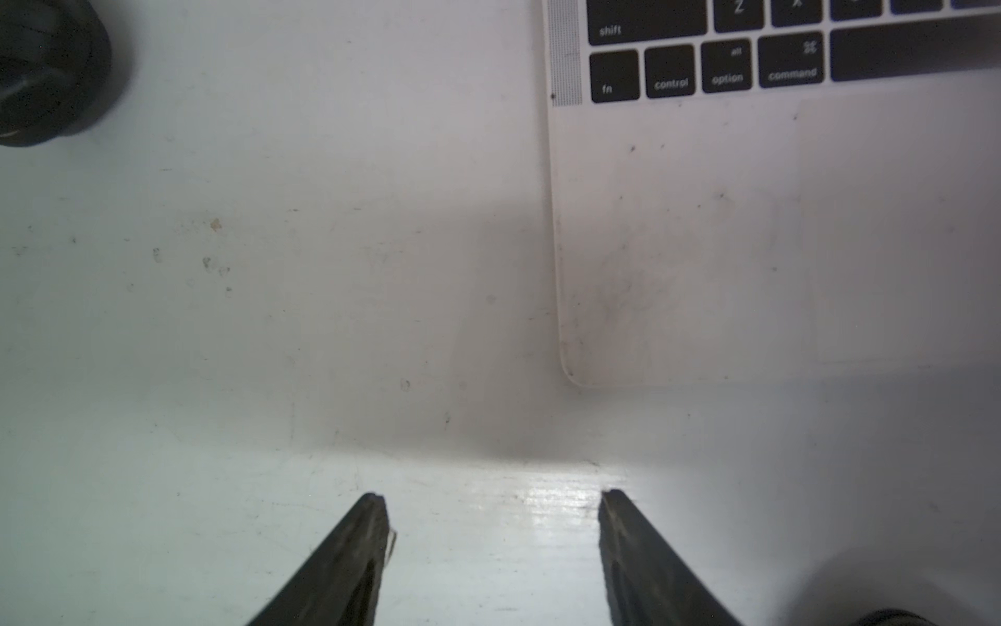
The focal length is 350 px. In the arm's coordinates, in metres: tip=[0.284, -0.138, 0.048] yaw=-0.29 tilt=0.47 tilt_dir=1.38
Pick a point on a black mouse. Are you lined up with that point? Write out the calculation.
Black mouse: pixel (78, 55)
Where the gripper would land: (500, 448)
Gap right in the image ~ -0.146 m
Gap up in the image ~ 0.133 m
Image right, in the arm's axes = (cos(yaw), sin(yaw)) = (cos(-0.29), sin(-0.29)) = (0.958, -0.286)
Image up, in the arm's axes = (-sin(yaw), cos(yaw)) = (0.286, 0.958)
Move = gap right * image right + gap up * image up = -0.146 * (0.958, -0.286) + 0.133 * (0.286, 0.958) = (-0.102, 0.169) m
Goal = tip + move = (0.284, -0.138) + (-0.102, 0.169) = (0.182, 0.031) m
Distance to move = sqrt((-0.102)**2 + 0.169**2) = 0.197 m
Lined up (within 0.02 m)? 0.197 >= 0.02, so no
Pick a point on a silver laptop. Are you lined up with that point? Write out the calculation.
Silver laptop: pixel (777, 140)
Where the gripper would land: (500, 448)
Gap right in the image ~ 0.095 m
Gap up in the image ~ 0.104 m
Image right, in the arm's axes = (cos(yaw), sin(yaw)) = (cos(-0.29), sin(-0.29)) = (0.958, -0.286)
Image up, in the arm's axes = (-sin(yaw), cos(yaw)) = (0.286, 0.958)
Move = gap right * image right + gap up * image up = 0.095 * (0.958, -0.286) + 0.104 * (0.286, 0.958) = (0.121, 0.072) m
Goal = tip + move = (0.284, -0.138) + (0.121, 0.072) = (0.405, -0.066) m
Distance to move = sqrt(0.121**2 + 0.072**2) = 0.141 m
Lined up (within 0.02 m)? 0.141 >= 0.02, so no
